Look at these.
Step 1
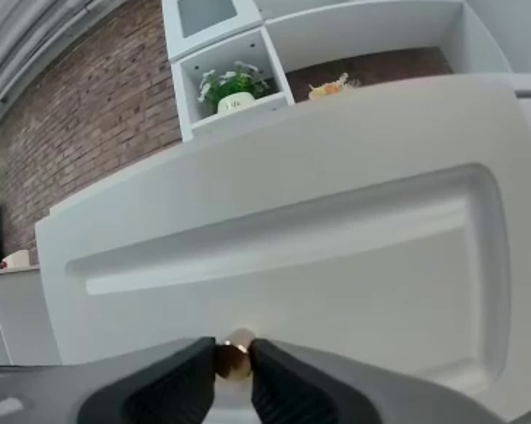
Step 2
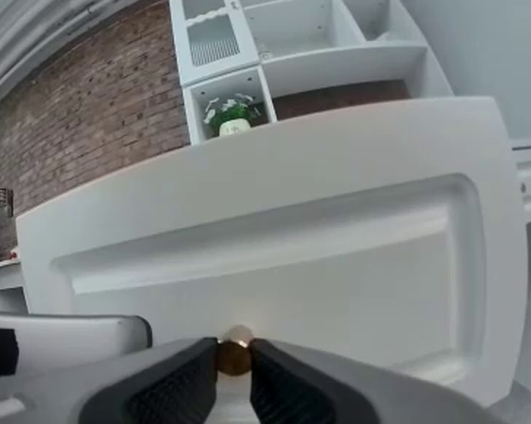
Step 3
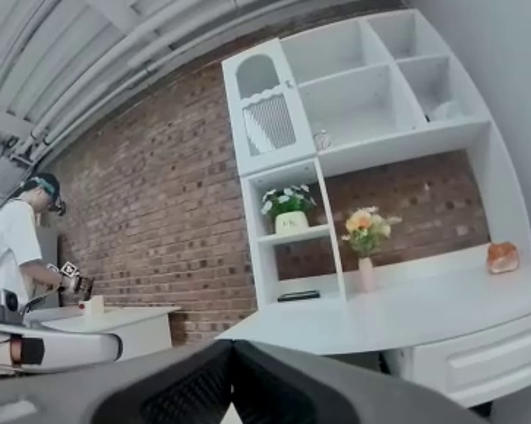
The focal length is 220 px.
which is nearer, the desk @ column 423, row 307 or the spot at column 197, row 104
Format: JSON {"answer": "desk @ column 423, row 307"}
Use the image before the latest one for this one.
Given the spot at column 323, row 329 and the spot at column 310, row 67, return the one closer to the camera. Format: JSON {"answer": "spot at column 323, row 329"}
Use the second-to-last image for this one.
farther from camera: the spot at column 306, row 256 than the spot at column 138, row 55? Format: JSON {"answer": false}
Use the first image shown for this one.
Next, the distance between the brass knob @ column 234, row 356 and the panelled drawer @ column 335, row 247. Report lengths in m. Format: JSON {"answer_m": 0.074}
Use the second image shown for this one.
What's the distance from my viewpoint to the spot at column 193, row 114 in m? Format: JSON {"answer_m": 0.729}
